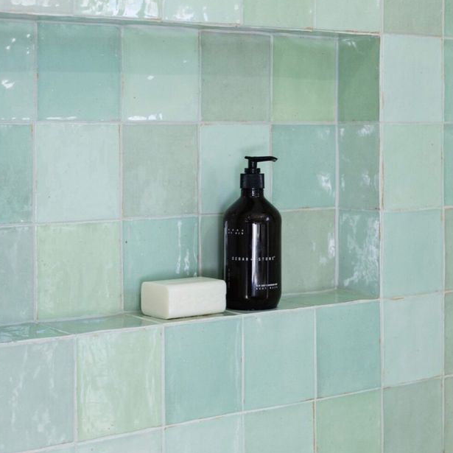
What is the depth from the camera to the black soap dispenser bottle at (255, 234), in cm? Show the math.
Opposite edges: (252, 155), (252, 310)
Real span parallel to the image plane ≈ 20.9 cm
Span in the image = 310 − 155 = 155 px
Focal length ≈ 960 px
Depth = focal length × real span / span in the image = 960 × 20.9 / 155 = 129.4 cm
